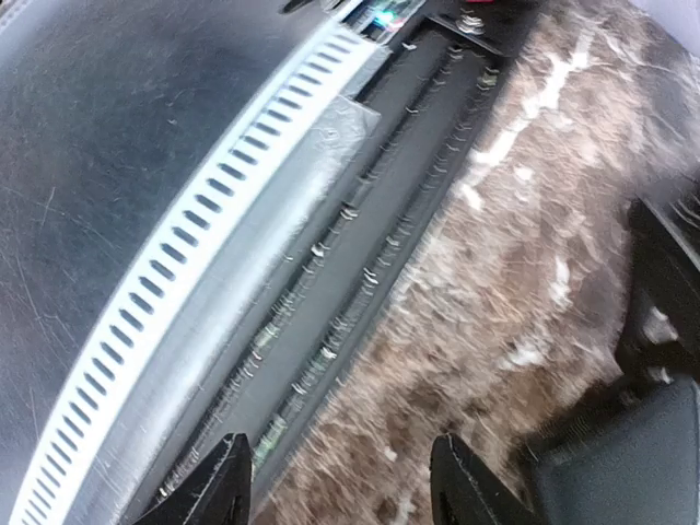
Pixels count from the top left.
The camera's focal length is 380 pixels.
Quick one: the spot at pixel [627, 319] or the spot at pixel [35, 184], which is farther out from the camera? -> the spot at pixel [35, 184]
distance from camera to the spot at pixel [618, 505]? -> about 163 mm
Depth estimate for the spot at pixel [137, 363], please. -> about 174 mm
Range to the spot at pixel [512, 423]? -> about 176 mm
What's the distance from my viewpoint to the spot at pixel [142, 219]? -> about 190 mm
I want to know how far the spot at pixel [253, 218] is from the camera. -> about 192 mm
